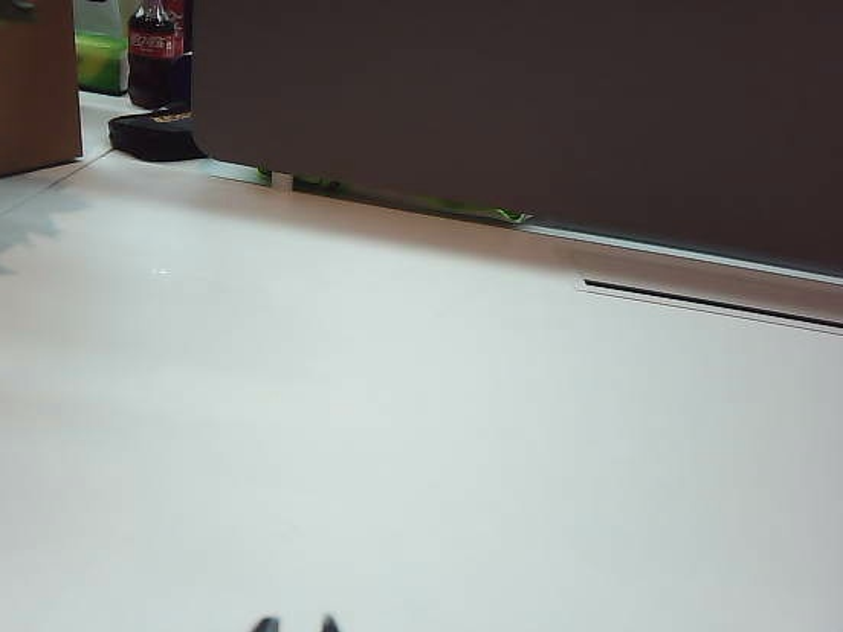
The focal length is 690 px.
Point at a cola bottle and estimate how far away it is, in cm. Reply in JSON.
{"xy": [156, 45], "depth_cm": 94.2}
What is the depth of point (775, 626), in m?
0.328
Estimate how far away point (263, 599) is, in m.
0.298
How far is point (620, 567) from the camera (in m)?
0.347
